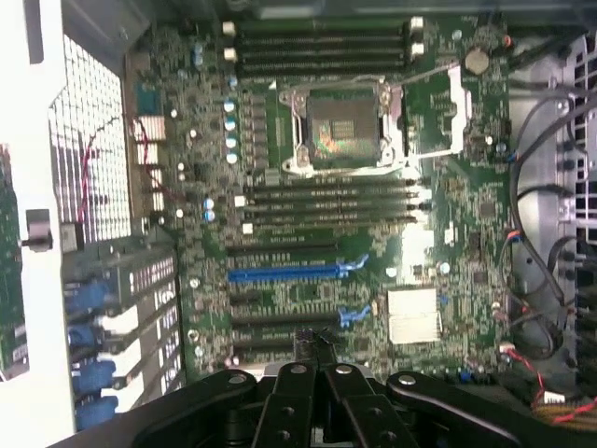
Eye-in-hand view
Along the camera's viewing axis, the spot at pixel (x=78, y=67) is 0.21 metres out.
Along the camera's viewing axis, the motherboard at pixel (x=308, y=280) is 0.31 metres out.
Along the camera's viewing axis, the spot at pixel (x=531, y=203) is 0.33 metres out.
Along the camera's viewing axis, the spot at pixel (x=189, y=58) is 0.30 metres out.
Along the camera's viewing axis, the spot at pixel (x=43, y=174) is 0.15 metres out.
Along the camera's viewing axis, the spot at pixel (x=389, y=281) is 0.31 metres out.
